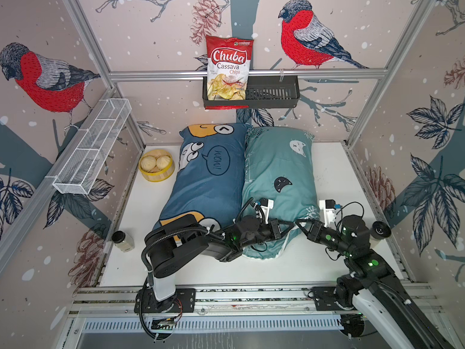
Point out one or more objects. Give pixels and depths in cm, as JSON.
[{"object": "teal cat pillow", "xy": [279, 165], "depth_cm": 91.0}, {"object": "blue cartoon pillow", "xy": [207, 185], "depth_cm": 89.2}, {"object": "red Chuba chips bag", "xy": [229, 60], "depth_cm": 84.2}, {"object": "small black-lidded jar", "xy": [121, 240], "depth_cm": 79.2}, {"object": "white wire mesh shelf", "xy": [73, 177], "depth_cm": 70.6}, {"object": "black round knob", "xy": [379, 230], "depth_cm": 78.9}]
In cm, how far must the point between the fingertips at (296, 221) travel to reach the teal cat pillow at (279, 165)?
24.1
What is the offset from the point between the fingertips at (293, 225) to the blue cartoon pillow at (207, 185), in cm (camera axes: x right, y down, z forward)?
-32.3, -13.1, 11.5
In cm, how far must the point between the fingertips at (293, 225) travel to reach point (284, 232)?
5.3
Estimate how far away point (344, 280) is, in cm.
66.8
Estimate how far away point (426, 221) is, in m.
0.776
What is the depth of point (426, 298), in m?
0.761
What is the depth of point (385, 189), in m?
0.982
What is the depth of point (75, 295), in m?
0.763
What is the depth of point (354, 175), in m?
1.102
